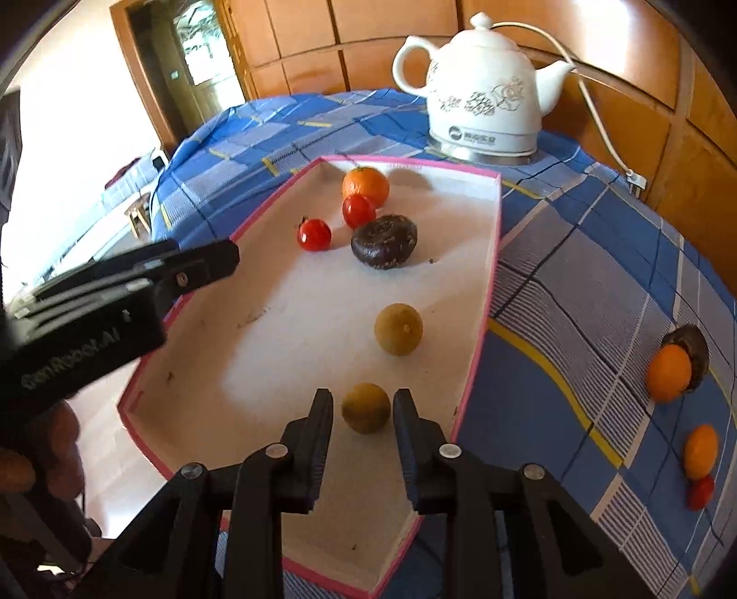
- If you measured straight from the surface at [303, 234] to the surface at [497, 303] with a ruler, what would you get?
A. 34.8 cm
B. 22.3 cm
C. 14.3 cm
D. 54.2 cm
- C
- Give me the depth of the surface at [497, 303].
A. 16.6 cm
B. 24.1 cm
C. 11.4 cm
- A
- Are the camera and the surface at [249, 281] separated by more than 40 cm?
A. No
B. Yes
- A
- From this vantage point, how far off is the surface at [517, 273]?
A. 9.5 cm
B. 5.1 cm
C. 33.0 cm
D. 17.7 cm
- D
- Tell me if the surface at [197, 164] is nearer to the camera than 100 cm.
A. Yes
B. No
- A
- distance from the surface at [249, 281] to the surface at [517, 273]?
A. 19.7 cm
B. 11.9 cm
- A
